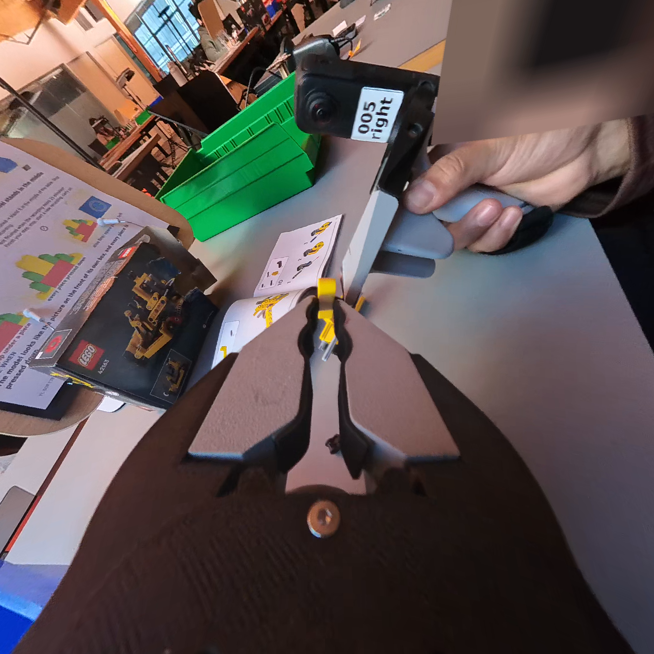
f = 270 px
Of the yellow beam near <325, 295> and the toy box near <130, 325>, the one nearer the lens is the yellow beam.
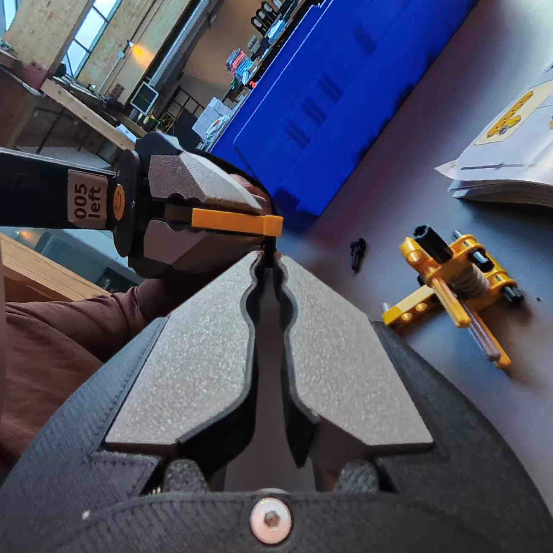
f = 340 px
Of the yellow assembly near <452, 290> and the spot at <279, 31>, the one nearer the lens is the yellow assembly near <452, 290>.
